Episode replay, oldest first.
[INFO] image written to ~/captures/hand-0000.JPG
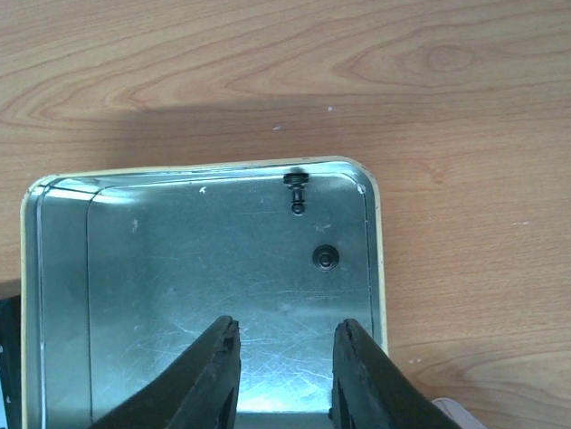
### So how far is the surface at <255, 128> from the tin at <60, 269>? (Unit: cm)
14.3

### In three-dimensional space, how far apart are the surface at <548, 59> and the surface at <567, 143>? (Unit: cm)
5.2

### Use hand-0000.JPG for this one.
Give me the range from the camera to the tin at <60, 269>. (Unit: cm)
20.4

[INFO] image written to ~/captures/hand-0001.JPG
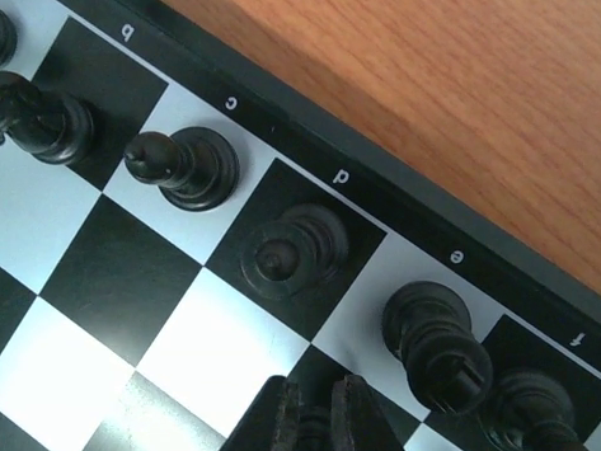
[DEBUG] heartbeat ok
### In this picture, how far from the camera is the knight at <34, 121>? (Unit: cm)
10.7

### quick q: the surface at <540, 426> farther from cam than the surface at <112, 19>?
no

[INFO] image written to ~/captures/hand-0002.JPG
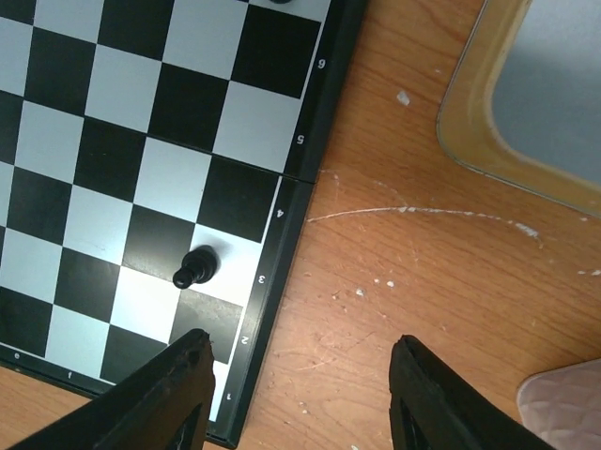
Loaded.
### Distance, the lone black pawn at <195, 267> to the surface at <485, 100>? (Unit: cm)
12.6

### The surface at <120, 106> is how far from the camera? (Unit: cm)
16.4

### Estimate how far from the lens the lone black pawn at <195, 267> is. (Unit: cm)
16.0

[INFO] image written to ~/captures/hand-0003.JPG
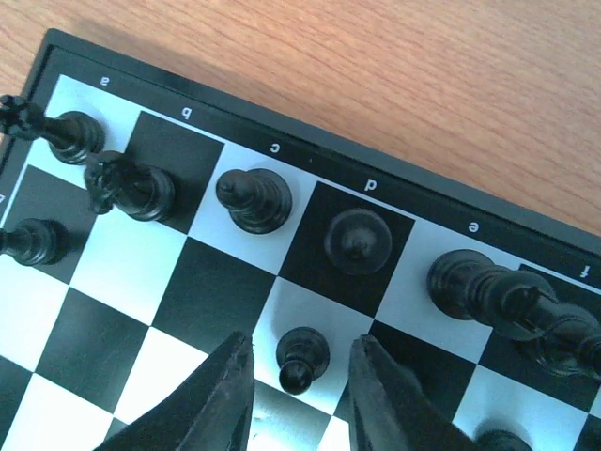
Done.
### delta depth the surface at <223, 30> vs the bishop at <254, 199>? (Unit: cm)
4.9

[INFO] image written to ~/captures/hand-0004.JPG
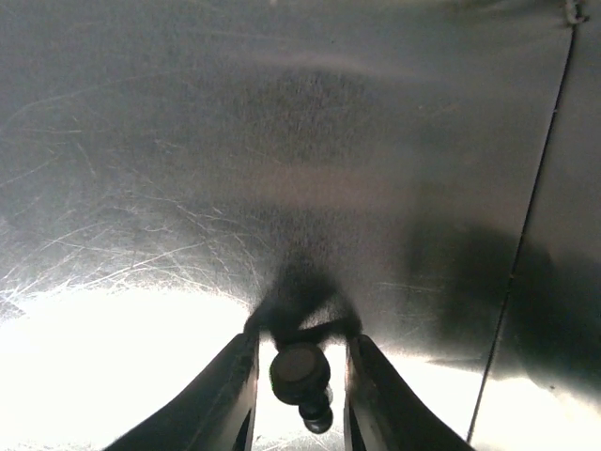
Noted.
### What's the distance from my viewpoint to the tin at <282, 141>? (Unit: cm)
8.3

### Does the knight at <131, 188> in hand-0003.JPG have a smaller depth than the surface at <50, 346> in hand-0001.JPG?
yes

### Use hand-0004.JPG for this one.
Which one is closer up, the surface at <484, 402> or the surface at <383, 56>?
surface at <383, 56>

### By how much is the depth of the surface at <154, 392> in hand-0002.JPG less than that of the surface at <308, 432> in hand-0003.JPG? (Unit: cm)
4.9

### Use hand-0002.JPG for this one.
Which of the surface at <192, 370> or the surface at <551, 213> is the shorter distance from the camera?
surface at <192, 370>

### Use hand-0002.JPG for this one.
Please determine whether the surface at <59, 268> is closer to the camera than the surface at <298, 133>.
no

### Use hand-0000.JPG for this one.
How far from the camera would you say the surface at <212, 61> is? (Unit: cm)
23.2

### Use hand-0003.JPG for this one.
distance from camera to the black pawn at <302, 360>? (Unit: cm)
9.9

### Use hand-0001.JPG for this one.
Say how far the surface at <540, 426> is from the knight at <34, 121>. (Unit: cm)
12.0

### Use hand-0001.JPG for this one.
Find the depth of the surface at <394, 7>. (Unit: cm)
12.8

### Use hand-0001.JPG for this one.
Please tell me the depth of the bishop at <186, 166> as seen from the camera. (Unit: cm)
9.8

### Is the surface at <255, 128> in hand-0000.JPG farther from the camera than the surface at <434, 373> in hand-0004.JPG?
yes

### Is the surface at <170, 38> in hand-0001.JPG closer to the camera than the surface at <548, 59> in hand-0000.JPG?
yes

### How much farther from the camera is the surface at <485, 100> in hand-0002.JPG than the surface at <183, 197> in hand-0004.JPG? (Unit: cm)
2.0

